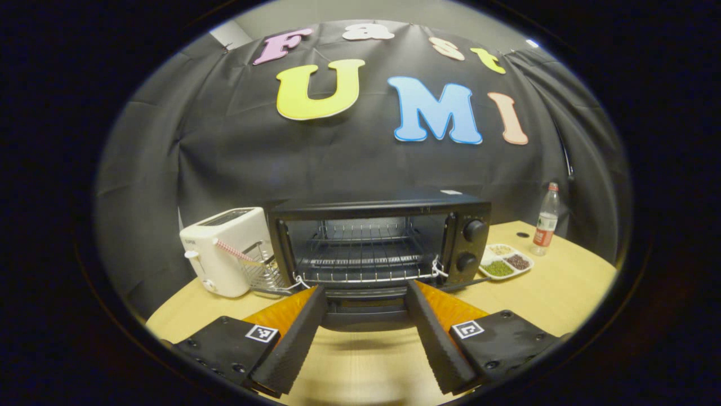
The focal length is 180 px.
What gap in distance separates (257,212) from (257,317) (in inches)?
15.11

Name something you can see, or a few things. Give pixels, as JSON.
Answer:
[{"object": "bottle", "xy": [546, 220]}, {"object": "wire rack", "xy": [360, 261]}, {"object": "wire basket", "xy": [262, 274]}, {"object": "table", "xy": [562, 288]}]

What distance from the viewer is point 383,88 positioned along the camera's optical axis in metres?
0.508

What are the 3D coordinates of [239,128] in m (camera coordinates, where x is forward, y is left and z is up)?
(0.496, 0.449, 0.331)

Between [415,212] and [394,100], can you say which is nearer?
[415,212]

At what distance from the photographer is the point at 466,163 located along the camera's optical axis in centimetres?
54.9

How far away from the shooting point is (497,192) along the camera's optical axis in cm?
56.6

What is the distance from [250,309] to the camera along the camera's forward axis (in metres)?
0.246

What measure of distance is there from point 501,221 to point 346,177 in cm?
65.7

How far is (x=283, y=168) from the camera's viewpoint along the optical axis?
54.0 cm

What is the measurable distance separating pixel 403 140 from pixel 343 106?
232 mm

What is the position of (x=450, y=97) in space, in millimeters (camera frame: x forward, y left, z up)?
(513, -352, 486)

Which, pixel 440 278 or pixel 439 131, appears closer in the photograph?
pixel 440 278

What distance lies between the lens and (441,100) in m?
0.516

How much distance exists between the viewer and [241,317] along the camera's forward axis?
0.218 meters

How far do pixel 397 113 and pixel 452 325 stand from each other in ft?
2.066

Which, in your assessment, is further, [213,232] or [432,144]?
[432,144]

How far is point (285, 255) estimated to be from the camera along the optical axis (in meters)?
0.271
